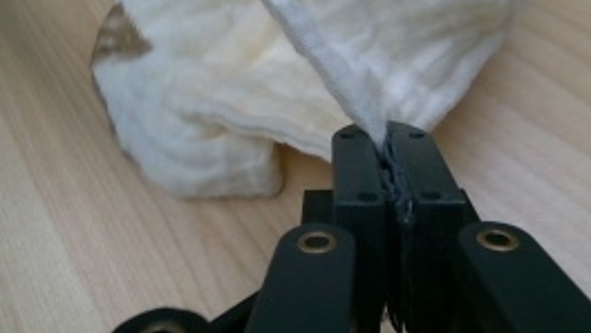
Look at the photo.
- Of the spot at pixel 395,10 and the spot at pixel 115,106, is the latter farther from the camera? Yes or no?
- yes
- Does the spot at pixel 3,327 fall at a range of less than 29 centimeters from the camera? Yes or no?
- yes
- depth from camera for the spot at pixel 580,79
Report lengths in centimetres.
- around 14.9 centimeters
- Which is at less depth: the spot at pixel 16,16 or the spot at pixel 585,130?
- the spot at pixel 585,130
